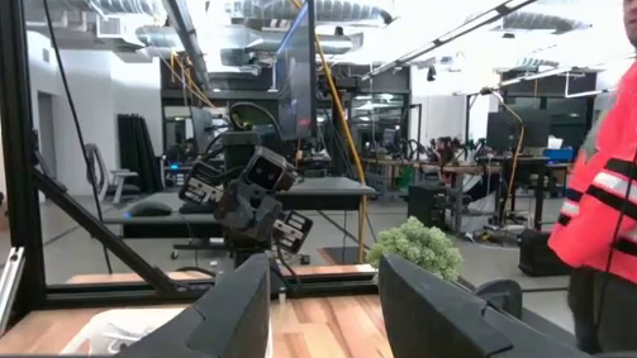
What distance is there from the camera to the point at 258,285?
0.084m

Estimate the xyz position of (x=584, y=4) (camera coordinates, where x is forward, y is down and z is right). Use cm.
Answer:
(473.9, -191.4, 291.4)

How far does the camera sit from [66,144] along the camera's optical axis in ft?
16.101

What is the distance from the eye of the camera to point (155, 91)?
5.081 metres

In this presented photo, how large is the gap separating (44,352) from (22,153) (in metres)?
0.323

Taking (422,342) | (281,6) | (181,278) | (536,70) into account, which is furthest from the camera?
(536,70)

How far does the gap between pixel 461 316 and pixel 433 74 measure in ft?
18.712

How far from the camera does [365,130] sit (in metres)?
5.570

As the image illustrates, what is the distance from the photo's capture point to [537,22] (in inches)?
189.27

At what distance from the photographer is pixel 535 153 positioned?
4853mm

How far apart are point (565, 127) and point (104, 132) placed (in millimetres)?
5821

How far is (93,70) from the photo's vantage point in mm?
4969

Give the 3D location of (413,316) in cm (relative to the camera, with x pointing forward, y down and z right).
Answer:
(8.3, 2.8, 1.9)

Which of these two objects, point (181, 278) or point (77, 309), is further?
point (181, 278)

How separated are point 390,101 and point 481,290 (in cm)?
506.8

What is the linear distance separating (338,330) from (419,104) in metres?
5.177

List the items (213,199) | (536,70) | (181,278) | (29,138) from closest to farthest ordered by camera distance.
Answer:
(213,199) → (29,138) → (181,278) → (536,70)

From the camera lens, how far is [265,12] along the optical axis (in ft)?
14.984

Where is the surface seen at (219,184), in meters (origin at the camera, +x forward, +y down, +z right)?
(0.557, 0.007, -0.136)

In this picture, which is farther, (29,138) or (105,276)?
(105,276)

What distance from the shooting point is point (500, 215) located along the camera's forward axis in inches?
192.75

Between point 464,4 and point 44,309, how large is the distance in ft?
16.497
